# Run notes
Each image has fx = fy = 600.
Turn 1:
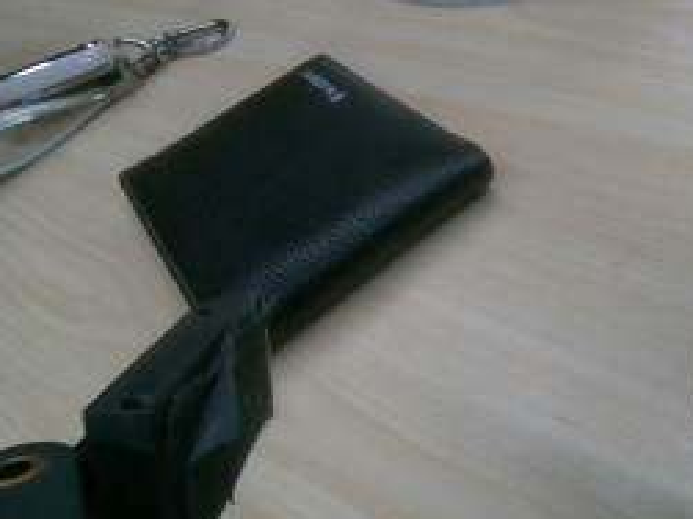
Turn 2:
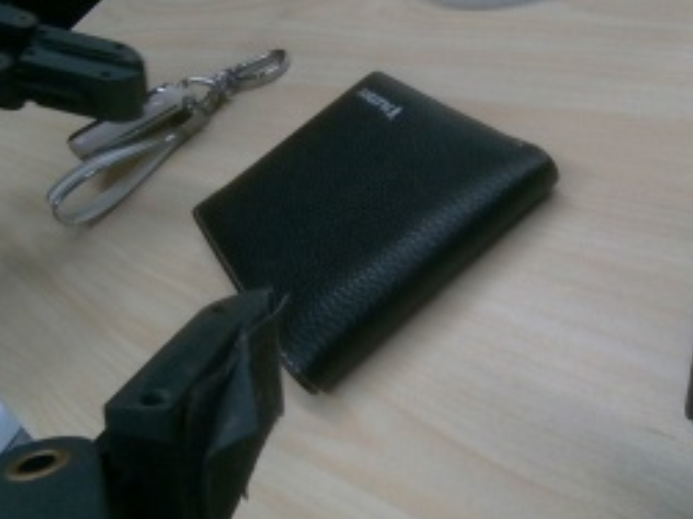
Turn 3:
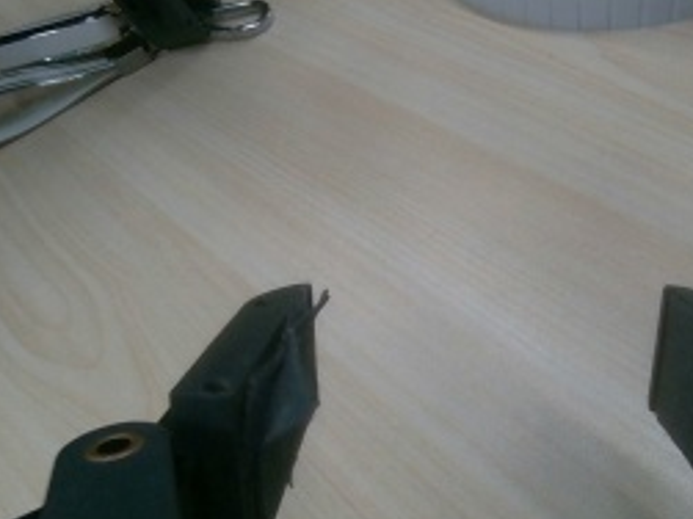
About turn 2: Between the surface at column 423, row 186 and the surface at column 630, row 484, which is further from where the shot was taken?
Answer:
The surface at column 423, row 186.
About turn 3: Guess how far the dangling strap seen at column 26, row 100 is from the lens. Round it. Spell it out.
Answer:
Twenty-nine centimetres.
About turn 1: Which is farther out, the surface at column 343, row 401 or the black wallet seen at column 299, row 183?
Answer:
The black wallet seen at column 299, row 183.
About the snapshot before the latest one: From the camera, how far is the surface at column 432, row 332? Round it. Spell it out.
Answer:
Seventeen centimetres.
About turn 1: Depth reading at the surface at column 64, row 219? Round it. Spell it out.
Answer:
Twenty-six centimetres.
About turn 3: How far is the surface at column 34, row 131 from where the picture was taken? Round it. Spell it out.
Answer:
Twenty-eight centimetres.
